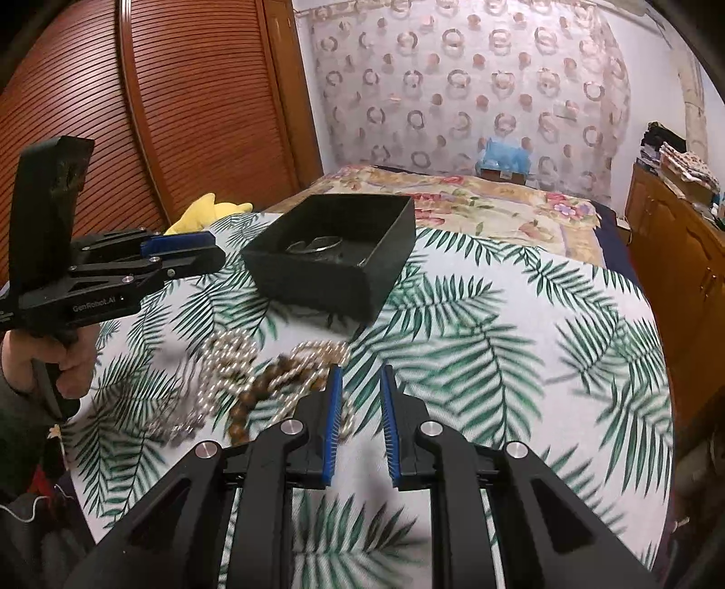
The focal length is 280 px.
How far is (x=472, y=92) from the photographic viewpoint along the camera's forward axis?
135.1 centimetres

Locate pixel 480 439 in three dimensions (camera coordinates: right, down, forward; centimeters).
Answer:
(7.2, 8.0, 14.3)

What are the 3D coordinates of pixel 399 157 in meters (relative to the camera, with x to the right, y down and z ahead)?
(0.303, -1.150, 1.941)

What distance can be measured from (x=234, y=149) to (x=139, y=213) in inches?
19.07

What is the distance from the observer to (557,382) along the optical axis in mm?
156

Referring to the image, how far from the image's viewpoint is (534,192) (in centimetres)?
103.9

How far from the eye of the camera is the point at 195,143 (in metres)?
0.79

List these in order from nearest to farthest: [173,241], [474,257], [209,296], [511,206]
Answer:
1. [173,241]
2. [474,257]
3. [209,296]
4. [511,206]

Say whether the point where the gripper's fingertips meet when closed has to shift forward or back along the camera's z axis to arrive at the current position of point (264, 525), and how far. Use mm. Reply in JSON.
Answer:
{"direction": "back", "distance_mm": 86}

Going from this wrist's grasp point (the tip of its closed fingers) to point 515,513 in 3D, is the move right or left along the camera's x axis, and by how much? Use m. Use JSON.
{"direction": "right", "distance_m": 0.038}

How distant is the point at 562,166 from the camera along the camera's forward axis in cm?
134.4

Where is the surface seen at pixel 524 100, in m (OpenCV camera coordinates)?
(1.068, -1.346, 1.214)

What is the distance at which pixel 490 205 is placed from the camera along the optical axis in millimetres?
998

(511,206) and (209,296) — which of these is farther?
(511,206)

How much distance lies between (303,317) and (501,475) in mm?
209

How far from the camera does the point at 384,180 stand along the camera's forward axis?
130.2 cm

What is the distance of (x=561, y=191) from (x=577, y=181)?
15.9cm

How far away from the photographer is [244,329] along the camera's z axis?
0.801 ft

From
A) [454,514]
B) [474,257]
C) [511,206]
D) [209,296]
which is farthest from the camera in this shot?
[511,206]

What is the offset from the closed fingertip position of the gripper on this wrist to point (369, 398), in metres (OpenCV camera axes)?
(0.005, 0.025, 0.049)

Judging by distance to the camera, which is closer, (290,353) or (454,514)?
(454,514)

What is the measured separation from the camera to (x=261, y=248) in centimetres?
26.1

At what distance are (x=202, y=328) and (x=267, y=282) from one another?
90 mm

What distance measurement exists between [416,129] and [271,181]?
3.926 ft

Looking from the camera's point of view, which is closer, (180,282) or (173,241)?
(173,241)

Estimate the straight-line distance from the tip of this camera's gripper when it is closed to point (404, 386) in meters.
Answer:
0.06

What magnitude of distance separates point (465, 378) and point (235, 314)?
220 millimetres
